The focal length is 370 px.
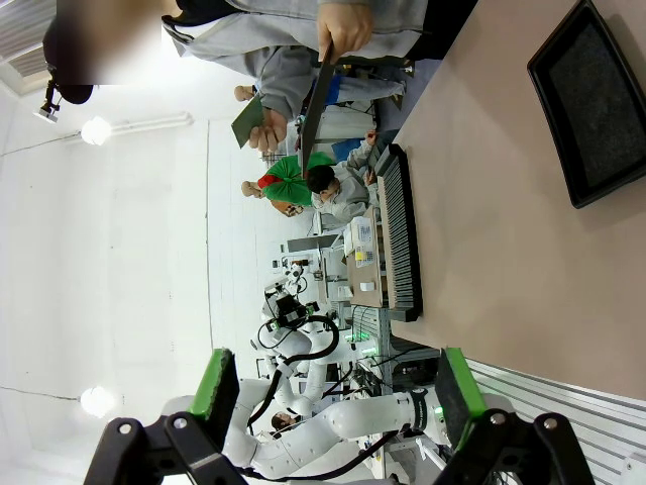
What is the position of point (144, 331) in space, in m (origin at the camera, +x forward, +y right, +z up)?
(5.008, -2.742, -1.240)

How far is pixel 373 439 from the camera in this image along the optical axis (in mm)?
2112

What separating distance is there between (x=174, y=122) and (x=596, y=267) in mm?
6183

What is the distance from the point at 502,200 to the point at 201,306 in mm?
5236

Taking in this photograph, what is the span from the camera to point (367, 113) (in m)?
4.433

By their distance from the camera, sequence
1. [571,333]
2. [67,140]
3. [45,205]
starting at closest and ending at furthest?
[571,333] < [45,205] < [67,140]

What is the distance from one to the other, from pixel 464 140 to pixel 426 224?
273 millimetres

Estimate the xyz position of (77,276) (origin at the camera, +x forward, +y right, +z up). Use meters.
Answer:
(4.874, -3.946, -0.411)

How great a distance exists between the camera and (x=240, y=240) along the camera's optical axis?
5.426 metres

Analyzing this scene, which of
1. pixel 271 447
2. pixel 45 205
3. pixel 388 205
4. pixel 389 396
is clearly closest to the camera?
pixel 271 447

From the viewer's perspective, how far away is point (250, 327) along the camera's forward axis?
5.295 metres

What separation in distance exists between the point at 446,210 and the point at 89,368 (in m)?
5.953

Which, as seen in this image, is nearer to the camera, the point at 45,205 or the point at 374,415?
the point at 374,415

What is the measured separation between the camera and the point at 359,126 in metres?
4.324

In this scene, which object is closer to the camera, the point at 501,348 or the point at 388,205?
the point at 501,348

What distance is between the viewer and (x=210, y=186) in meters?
5.467

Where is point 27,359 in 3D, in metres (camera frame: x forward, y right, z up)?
(4.036, -4.522, -1.654)

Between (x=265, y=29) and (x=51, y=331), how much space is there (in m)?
5.866

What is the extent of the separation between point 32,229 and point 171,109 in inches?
117.94

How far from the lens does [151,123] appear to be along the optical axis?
5.351 meters

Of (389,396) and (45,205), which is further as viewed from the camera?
(45,205)

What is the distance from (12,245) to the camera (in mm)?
4140

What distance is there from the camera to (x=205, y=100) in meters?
5.212
